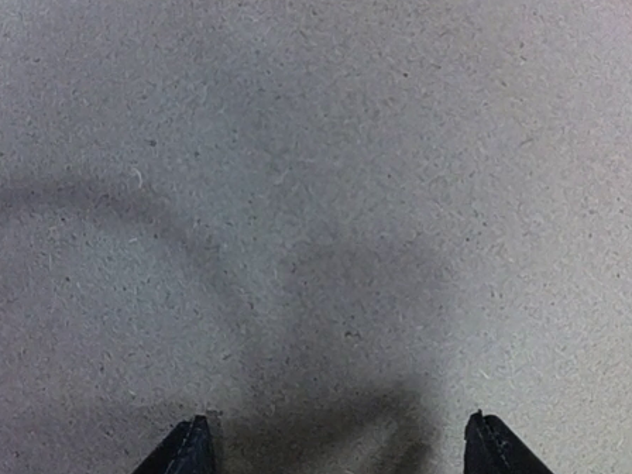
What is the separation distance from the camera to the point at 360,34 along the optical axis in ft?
0.399

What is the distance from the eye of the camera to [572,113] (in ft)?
0.427

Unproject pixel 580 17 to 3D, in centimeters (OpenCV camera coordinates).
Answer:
(8.7, -7.1, 13.7)

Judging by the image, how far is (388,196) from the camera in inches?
4.61

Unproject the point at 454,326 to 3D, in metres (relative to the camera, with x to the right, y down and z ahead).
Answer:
(0.033, 0.022, 0.116)

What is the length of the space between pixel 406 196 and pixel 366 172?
11 mm

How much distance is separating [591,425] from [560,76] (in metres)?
0.102

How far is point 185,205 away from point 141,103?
0.088 ft

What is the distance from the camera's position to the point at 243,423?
0.344 feet

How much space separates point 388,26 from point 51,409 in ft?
0.416

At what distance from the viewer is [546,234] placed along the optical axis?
0.403 ft

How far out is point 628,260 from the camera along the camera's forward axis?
0.127m

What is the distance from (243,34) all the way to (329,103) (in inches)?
1.11

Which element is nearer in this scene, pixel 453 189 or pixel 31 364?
pixel 31 364

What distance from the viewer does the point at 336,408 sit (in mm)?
109

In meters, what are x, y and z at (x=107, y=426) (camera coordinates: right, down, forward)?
(-0.046, 0.043, 0.100)

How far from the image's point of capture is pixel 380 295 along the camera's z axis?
11.4 cm

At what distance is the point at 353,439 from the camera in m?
0.108

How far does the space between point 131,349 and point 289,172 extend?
54mm
